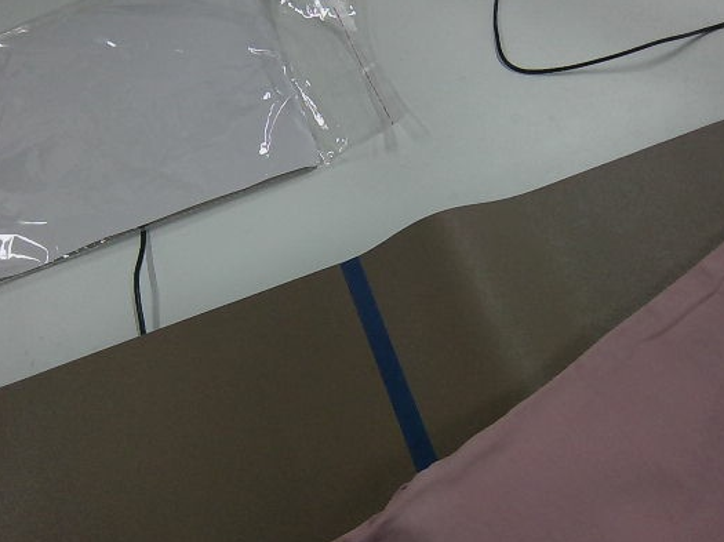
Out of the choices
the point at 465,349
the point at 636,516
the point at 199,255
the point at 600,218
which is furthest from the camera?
the point at 199,255

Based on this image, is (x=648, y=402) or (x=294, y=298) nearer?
(x=648, y=402)

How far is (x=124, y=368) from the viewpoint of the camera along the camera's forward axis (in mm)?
319

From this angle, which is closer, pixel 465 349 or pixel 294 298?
pixel 465 349

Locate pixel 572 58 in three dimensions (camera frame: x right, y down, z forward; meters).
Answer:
(0.171, -0.172, 0.520)

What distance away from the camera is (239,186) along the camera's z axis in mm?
505

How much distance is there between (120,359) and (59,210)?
0.250 m

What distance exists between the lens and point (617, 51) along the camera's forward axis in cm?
51.6

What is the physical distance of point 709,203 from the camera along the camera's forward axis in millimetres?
308

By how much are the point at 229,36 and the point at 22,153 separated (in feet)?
0.674

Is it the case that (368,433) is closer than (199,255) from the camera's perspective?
Yes

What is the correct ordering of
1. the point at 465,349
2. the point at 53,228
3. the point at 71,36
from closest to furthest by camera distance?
the point at 465,349
the point at 53,228
the point at 71,36

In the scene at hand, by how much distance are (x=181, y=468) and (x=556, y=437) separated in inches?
6.49

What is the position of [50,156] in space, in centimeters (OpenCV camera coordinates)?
(-26.1, -9.6, 55.3)

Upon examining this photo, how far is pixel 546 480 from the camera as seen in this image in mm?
255

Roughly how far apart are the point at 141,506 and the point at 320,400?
0.090m

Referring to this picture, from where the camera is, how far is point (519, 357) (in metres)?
0.285

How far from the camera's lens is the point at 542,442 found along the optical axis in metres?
0.263

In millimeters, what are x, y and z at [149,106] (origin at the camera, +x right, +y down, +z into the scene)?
(-182, -140, 564)

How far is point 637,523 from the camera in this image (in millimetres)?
241

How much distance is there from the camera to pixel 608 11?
54.1 centimetres

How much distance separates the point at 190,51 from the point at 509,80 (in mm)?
285

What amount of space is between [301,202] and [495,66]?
198 millimetres
